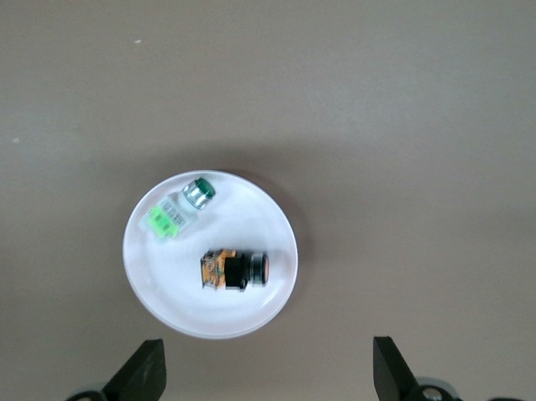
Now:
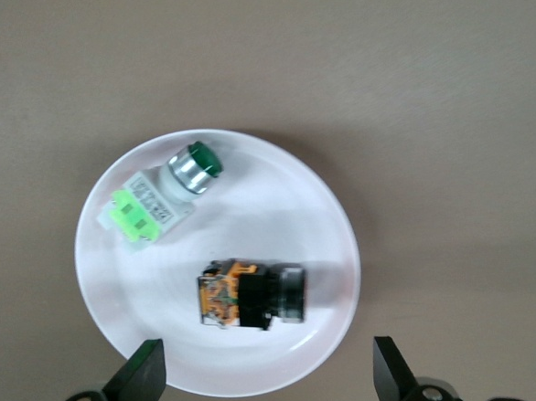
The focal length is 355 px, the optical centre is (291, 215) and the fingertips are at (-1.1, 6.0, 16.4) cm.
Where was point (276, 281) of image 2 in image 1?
[248, 261]
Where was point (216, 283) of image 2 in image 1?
[211, 263]
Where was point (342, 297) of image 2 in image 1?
[289, 270]
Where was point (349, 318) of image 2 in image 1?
[293, 283]
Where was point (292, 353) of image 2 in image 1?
[259, 308]
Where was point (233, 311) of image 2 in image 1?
[222, 279]
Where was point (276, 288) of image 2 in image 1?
[248, 265]
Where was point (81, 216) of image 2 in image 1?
[128, 222]
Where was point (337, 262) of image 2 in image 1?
[286, 250]
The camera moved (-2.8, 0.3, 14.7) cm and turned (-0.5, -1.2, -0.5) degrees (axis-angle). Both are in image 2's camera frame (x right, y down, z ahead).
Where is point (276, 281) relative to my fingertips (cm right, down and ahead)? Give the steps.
Match in image 1: (248, 261)
Lens distortion: small, but the parallax is too slight for a reliable depth
Depth by eye ≈ 22.1 cm
Right of the camera = (x - centre x) × depth / focal length = (276 - 291) × 22.1 / 355 = -0.9 cm
Down from the camera = (y - centre y) × depth / focal length = (281 - 215) × 22.1 / 355 = 4.1 cm
Offset = (right, down, depth) - fingertips = (-0.9, 4.1, 22.1) - (-1.1, 6.0, 16.4) = (0.2, -1.9, 5.7) cm
Would closing now pinch that exact spot? no
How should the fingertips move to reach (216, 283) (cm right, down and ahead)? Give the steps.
Match in image 1: (211, 263)
Lens distortion: small
Without the rotation = (211, 263) rotated by (0.5, 1.2, 0.5) degrees = (218, 259)
Parallax in y = 259 - 283 = -24 px
Pixels from centre = 259 - 215 = 44 px
Depth = (focal length × move down - pixels from centre × move ahead) / parallax = (355 × 0.3 - 44 × 14.7) / (-24) = (106.5 - 646.8) / (-24) = -540.3 / (-24) = 22.5 cm
Right of the camera = (x - centre x) × depth / focal length = (216 - 291) × 22.5 / 355 = -4.8 cm
Down from the camera = (y - centre y) × depth / focal length = (283 - 215) × 22.5 / 355 = 4.3 cm
Offset = (right, down, depth) - fingertips = (-4.8, 4.3, 22.5) - (-1.1, 6.0, 16.4) = (-3.7, -1.7, 6.1) cm
Would closing now pinch that exact spot? no
